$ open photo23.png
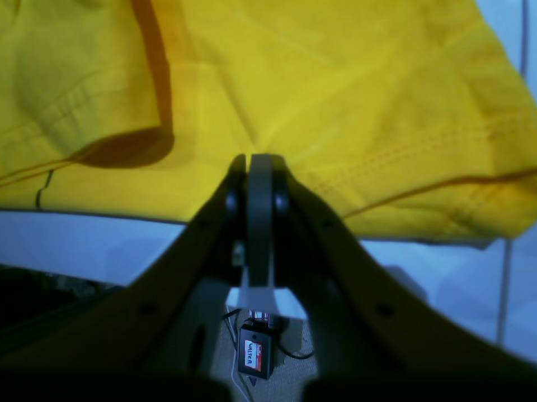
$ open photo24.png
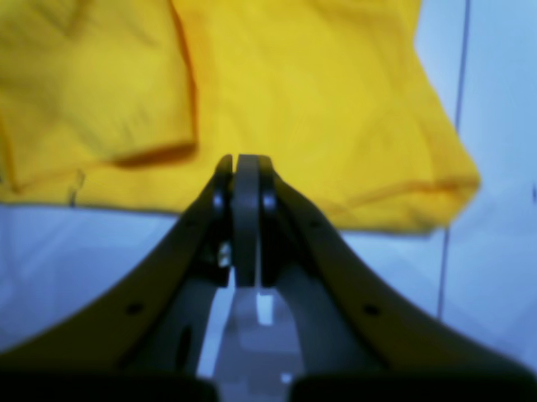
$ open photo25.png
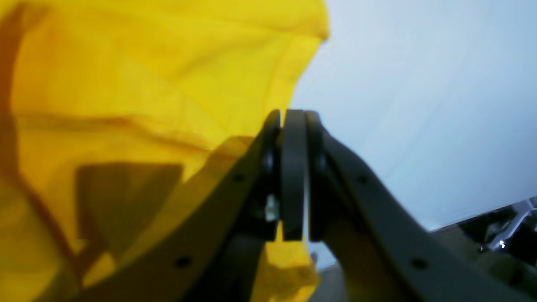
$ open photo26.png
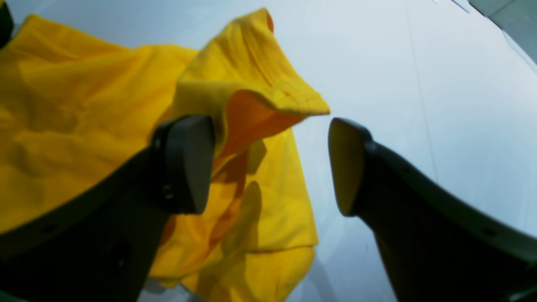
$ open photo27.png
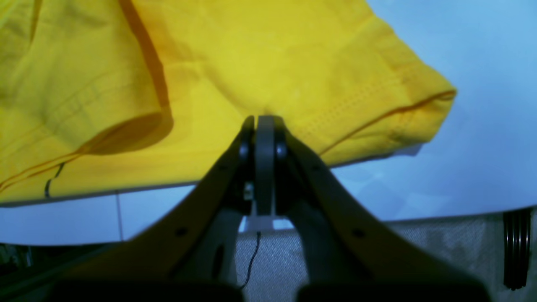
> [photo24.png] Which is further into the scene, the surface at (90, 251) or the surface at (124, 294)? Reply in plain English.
That's the surface at (90, 251).
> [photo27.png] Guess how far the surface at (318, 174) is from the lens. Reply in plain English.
It's 0.080 meters away.
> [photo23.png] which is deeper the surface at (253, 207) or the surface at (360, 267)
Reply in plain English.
the surface at (253, 207)
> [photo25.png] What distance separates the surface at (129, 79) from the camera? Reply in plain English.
0.153 meters from the camera.
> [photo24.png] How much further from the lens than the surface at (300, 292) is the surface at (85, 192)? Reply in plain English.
My estimate is 0.090 meters.
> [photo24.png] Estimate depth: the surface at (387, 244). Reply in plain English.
Approximately 0.143 meters.
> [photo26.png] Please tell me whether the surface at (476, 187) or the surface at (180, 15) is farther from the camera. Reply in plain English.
It would be the surface at (476, 187).
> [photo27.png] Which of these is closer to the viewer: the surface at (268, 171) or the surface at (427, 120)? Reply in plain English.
The surface at (268, 171), by the look of it.
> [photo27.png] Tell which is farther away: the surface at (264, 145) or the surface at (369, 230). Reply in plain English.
The surface at (264, 145), I'd say.
